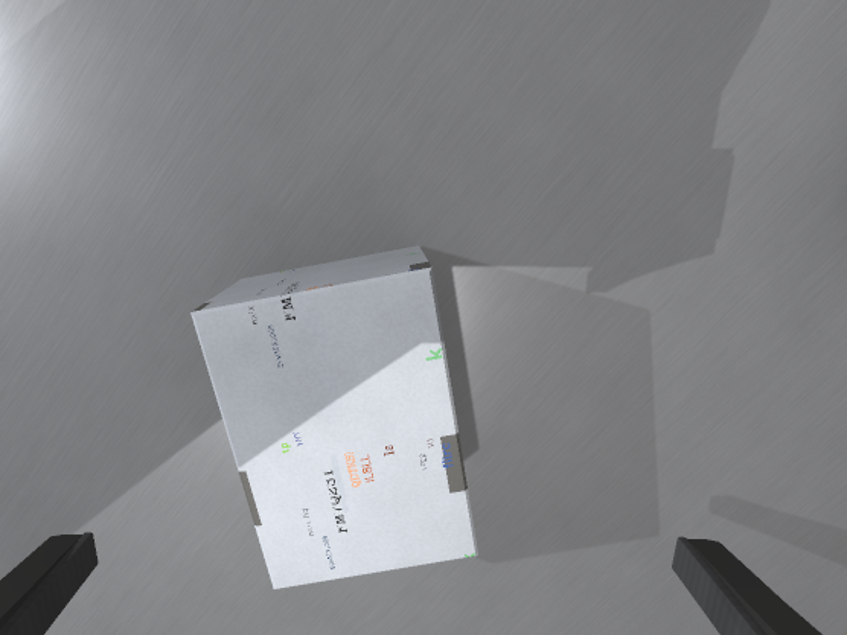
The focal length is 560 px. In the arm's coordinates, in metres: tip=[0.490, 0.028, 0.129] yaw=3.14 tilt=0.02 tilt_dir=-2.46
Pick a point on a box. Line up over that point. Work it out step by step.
Box: at (341, 416)
Going straight down, the gripper lands at: (385, 409)
Gap right in the picture ≈ -0.011 m
Gap up in the picture ≈ -0.002 m
Picture right, in the arm's axes = (cos(yaw), sin(yaw)) = (cos(3.14), sin(3.14)) = (-1.000, 0.002)
Picture up, in the arm's axes = (-sin(yaw), cos(yaw)) = (-0.002, -1.000)
Move = gap right × picture right + gap up × picture up = -0.011 × (-1.000, 0.002) + (-0.002) × (-0.002, -1.000) = (0.011, 0.002) m
Target = tip + move = (0.490, 0.028) + (0.011, 0.002) = (0.501, 0.030) m
Length of the move = √(0.011² + 0.002²) = 0.011 m
Lined up already (within 0.02 m)? 0.011 < 0.02, so yes
